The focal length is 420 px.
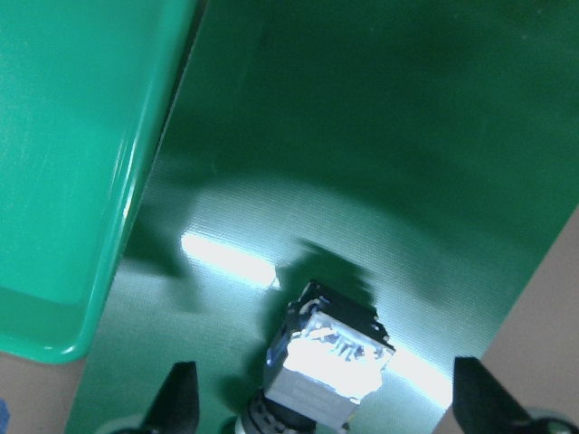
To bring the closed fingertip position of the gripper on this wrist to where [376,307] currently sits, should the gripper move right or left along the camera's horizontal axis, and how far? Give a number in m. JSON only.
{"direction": "right", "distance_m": 0.022}

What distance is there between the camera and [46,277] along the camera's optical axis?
22.6 centimetres

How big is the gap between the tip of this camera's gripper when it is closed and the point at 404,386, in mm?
43

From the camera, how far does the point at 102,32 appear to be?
0.189 metres

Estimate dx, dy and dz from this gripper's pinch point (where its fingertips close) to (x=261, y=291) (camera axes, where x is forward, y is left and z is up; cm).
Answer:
(0.2, 2.3, 2.9)

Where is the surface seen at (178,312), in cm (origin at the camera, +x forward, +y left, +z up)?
(16.3, 4.4, -3.7)

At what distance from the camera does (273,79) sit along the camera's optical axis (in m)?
0.139

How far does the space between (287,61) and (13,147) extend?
5.91 inches

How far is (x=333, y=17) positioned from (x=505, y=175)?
82 mm

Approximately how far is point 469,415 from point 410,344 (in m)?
0.041

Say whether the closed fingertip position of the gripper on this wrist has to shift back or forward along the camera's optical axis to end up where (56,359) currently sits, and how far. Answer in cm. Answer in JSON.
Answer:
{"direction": "forward", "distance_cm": 5.4}

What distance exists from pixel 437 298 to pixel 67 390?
0.731 ft

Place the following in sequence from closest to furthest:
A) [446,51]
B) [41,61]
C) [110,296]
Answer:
[446,51], [110,296], [41,61]

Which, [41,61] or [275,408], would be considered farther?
[41,61]

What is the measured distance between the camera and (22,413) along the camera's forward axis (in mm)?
256

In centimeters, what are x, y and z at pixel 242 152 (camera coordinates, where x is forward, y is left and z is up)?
(14.5, 1.7, 2.2)

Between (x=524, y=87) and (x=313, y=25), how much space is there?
0.075 m

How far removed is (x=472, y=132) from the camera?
0.482 ft

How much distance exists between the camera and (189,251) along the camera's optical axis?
15.6 cm

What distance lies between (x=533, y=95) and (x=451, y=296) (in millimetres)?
79

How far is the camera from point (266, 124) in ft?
0.469

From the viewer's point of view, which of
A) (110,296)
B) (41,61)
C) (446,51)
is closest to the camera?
(446,51)

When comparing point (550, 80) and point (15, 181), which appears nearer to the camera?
point (550, 80)

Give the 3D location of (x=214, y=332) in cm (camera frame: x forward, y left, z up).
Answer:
(16.6, 3.0, -4.6)

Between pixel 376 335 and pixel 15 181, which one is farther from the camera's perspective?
pixel 15 181

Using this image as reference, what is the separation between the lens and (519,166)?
15.1cm

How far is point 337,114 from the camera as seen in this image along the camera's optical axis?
143mm
